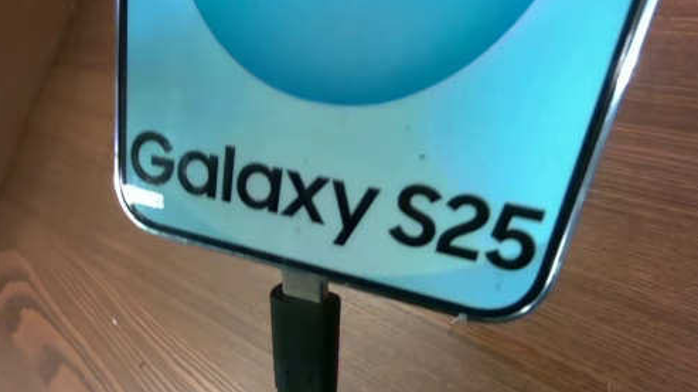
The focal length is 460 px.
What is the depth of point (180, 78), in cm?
6.6
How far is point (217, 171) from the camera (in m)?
0.07
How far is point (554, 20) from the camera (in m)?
0.05
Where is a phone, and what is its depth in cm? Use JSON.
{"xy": [363, 133], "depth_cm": 5.9}
